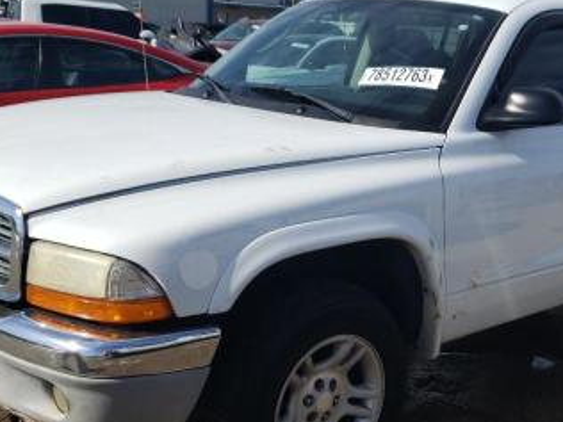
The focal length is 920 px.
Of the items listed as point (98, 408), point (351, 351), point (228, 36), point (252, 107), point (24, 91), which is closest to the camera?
point (98, 408)

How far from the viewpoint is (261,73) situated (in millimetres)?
4289

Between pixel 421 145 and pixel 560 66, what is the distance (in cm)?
101

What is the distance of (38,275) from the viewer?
285 centimetres

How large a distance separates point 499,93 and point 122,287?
1814mm

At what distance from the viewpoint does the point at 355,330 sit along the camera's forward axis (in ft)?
10.5

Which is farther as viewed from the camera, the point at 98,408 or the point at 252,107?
the point at 252,107

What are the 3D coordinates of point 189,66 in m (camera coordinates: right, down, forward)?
(-0.71, -1.13, 7.39)

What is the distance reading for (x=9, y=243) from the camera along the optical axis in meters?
2.95

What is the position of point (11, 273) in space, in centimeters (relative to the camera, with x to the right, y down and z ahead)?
(-82, 19, 293)

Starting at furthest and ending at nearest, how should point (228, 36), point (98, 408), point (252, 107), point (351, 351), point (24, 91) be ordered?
point (228, 36), point (24, 91), point (252, 107), point (351, 351), point (98, 408)

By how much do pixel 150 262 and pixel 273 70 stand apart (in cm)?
177

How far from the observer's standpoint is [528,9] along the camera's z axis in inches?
154

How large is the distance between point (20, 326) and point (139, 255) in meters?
0.48

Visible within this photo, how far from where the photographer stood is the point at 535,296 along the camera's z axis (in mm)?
3935

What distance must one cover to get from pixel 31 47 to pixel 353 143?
400 centimetres

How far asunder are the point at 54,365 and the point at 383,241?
1.23m

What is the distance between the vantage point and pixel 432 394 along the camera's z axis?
4.39m

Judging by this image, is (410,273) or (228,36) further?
(228,36)

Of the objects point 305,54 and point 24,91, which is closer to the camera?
point 305,54

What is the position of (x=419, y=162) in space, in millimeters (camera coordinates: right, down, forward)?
(514, -179, 3411)

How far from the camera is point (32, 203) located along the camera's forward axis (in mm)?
2892

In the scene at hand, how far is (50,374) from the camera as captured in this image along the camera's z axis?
2814 millimetres
